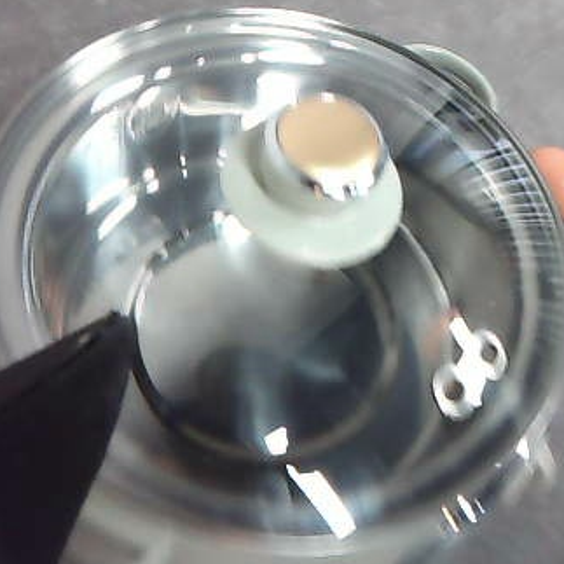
To line the gripper up with the lid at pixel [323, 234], it needs to move 2.7 cm left.
The fingertips would draw level with the lid after a forward move of 14.8 cm.
